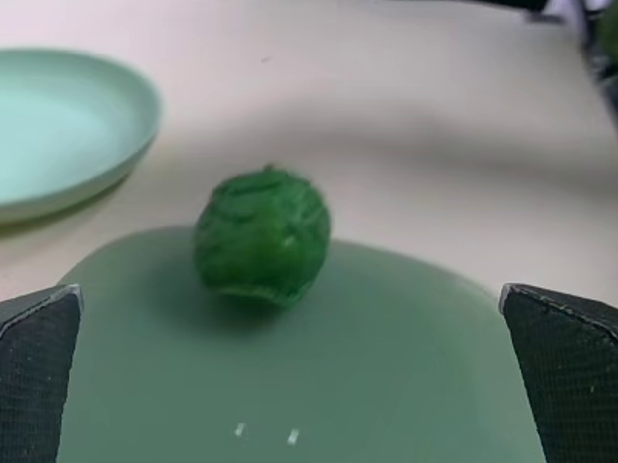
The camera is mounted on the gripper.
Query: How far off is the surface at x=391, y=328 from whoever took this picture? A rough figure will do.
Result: About 26 centimeters.
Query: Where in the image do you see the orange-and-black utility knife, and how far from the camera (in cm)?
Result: No orange-and-black utility knife in view, so I can't say.
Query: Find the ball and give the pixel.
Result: x=263, y=236
